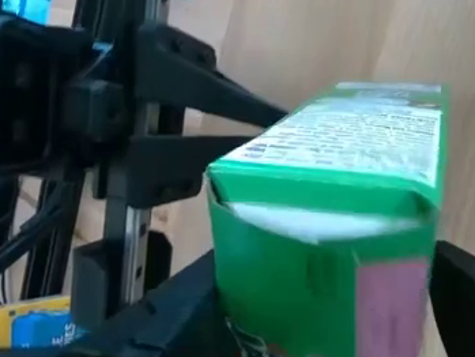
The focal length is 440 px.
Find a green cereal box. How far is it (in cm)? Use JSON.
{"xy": [325, 191], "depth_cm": 7.1}
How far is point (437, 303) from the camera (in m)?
0.098
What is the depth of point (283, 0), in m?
0.253
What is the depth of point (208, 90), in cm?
17.3
